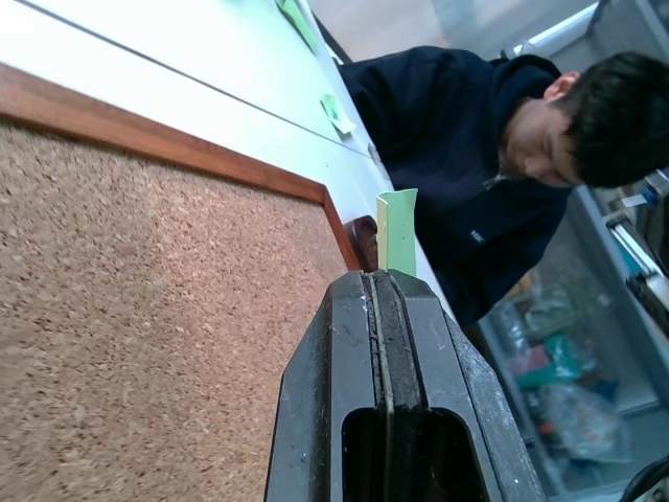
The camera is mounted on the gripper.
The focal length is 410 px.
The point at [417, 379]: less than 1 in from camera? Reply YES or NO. NO
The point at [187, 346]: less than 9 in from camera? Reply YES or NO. YES
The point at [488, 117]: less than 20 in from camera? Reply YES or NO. NO
